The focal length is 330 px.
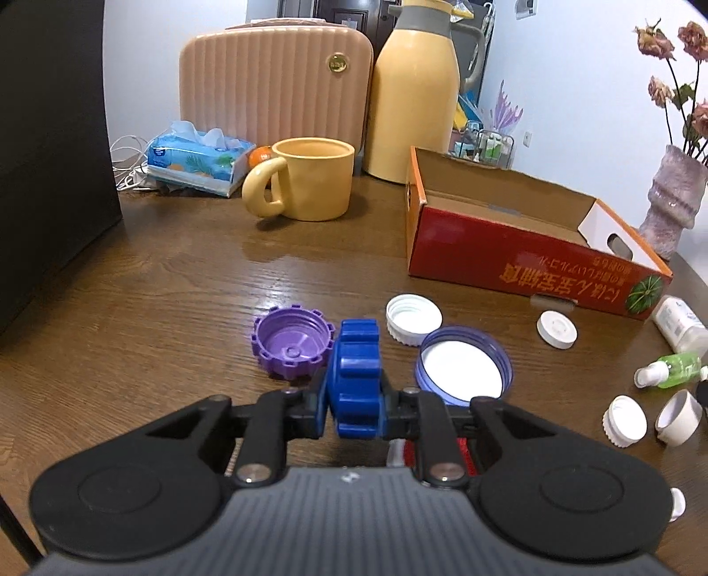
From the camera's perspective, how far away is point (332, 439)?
17.6 cm

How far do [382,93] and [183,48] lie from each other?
32.9 centimetres

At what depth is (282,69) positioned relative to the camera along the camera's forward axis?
1.294 ft

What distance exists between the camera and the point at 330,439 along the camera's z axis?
0.176m

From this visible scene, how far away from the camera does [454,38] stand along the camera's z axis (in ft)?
7.067

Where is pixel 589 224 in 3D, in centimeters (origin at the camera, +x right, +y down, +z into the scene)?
(39.3, -11.7, 43.5)

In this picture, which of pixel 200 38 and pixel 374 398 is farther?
pixel 200 38

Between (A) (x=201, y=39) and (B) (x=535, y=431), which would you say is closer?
(B) (x=535, y=431)

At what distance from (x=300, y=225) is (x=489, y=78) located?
2798 millimetres

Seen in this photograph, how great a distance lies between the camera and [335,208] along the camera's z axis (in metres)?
0.375

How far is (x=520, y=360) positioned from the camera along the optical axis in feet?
0.773

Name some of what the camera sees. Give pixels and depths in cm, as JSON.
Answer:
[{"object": "white cap", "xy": [413, 319], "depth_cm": 23.8}, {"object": "yellow mug", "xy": [310, 184], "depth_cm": 34.1}, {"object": "dark blue toothed cap", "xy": [355, 377], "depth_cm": 11.7}, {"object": "purple toothed cap", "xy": [291, 342], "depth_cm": 21.5}, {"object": "lilac-rimmed lid", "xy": [462, 371], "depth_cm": 21.8}]

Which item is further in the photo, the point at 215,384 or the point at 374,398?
the point at 215,384

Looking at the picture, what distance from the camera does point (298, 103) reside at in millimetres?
429

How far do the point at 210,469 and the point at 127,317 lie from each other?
0.231 metres

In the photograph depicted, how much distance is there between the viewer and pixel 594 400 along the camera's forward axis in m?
0.205

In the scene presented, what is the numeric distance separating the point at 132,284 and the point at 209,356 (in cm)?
12.7

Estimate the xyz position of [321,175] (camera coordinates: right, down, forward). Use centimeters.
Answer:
(-3.2, -12.8, 33.7)
